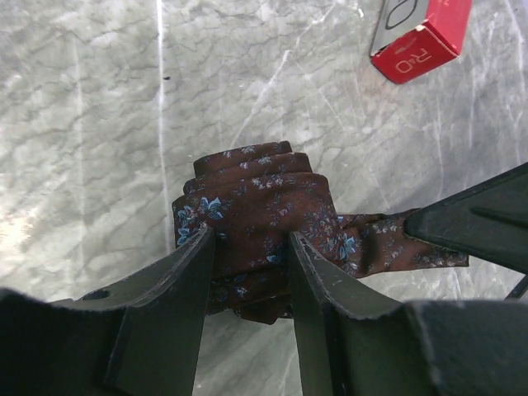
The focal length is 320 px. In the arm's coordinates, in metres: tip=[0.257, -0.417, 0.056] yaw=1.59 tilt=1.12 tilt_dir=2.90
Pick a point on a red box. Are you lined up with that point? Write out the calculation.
Red box: at (421, 33)
Spot straight below the gripper: (250, 238)
Gap right in the picture ≈ 0.117 m
Gap up in the picture ≈ 0.139 m
Picture right, in the arm's axes = (cos(yaw), sin(yaw)) = (cos(1.59), sin(1.59)) = (-0.019, 1.000)
Picture up, in the arm's axes = (-sin(yaw), cos(yaw)) = (-1.000, -0.019)
Move = gap right × picture right + gap up × picture up = 0.117 × (-0.019, 1.000) + 0.139 × (-1.000, -0.019) = (-0.141, 0.114) m
Goal = tip + move = (0.257, -0.417) + (-0.141, 0.114) = (0.116, -0.303) m
Distance to move = √((-0.141)² + 0.114²) = 0.181 m
Lined up (within 0.02 m)? 0.181 ≥ 0.02, so no
